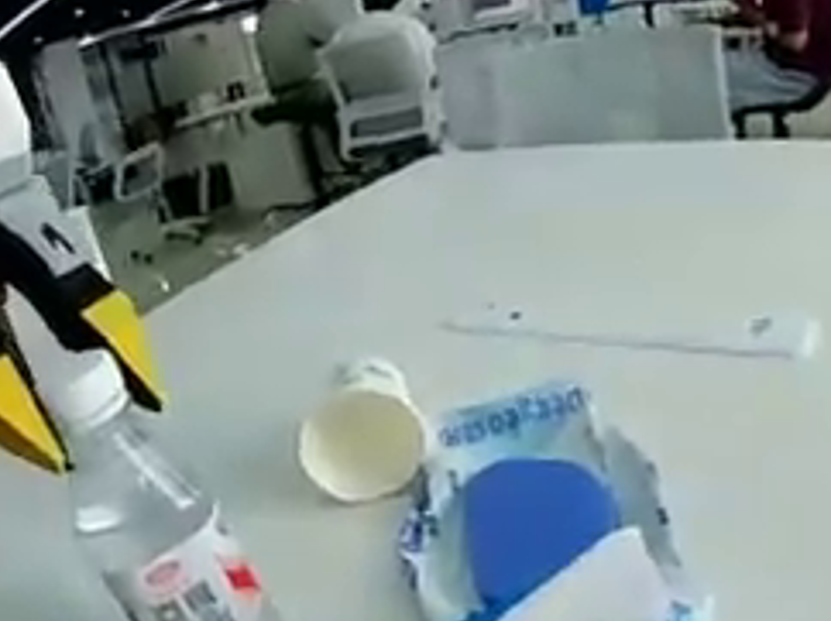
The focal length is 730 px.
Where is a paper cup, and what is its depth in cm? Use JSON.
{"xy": [369, 440], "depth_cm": 41.4}
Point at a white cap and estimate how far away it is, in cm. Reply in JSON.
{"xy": [94, 392], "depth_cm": 21.4}
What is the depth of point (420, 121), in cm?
300.2
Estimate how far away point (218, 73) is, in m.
4.990
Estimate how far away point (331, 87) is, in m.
3.032
